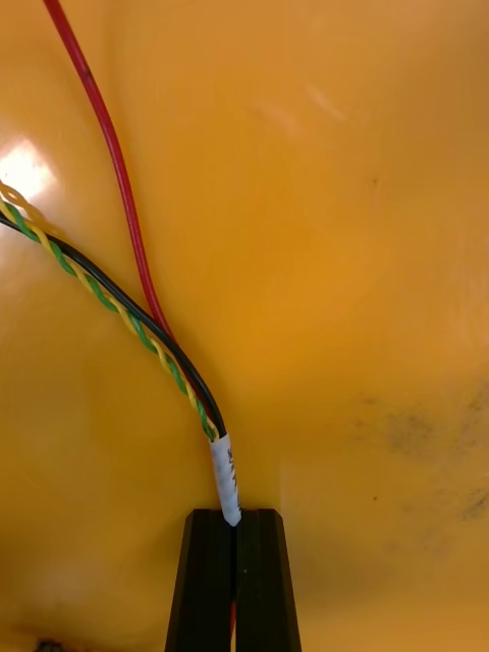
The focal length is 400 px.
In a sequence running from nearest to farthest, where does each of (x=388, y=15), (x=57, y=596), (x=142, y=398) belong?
1. (x=388, y=15)
2. (x=142, y=398)
3. (x=57, y=596)

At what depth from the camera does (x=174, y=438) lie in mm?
89

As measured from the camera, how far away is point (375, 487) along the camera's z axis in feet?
0.309

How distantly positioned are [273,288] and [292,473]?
45mm

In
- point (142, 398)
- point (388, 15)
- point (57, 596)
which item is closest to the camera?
point (388, 15)

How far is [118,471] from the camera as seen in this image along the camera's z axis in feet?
0.304

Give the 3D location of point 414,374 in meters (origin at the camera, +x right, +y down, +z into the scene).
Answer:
(0.037, 0.010, 0.083)

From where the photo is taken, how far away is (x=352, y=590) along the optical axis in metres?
0.108

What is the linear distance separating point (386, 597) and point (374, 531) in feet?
0.084

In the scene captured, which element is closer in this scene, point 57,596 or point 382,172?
point 382,172

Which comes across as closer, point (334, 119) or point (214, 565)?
point (334, 119)

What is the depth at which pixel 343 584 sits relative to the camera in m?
0.107

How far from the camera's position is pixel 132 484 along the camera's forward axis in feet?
0.309

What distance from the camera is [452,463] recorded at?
91 millimetres

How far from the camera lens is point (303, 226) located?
7.2cm

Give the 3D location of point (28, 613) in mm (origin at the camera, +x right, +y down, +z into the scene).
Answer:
(-59, 81, 112)

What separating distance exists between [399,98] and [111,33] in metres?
0.046

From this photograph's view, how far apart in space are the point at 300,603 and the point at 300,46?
13.0cm

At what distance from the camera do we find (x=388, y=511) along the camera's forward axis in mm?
97

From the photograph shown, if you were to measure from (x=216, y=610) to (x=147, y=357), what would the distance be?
0.051 metres

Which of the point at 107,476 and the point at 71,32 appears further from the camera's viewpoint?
the point at 107,476

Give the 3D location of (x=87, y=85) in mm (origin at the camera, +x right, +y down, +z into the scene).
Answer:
(-24, -39, 64)

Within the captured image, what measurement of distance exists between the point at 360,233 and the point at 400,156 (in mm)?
14
